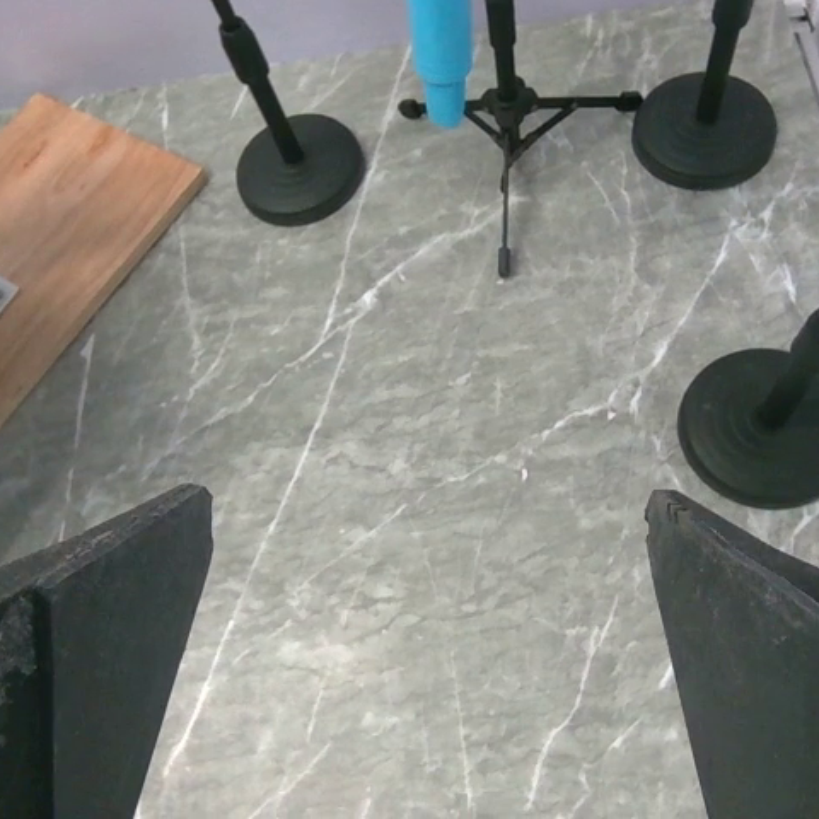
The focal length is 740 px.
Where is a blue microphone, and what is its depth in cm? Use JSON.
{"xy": [432, 41], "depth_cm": 37.6}
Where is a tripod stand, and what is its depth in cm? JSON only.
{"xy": [512, 101], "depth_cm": 54.2}
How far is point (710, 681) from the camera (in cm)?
10.9
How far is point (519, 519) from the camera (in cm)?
49.1
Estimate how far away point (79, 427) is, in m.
0.568
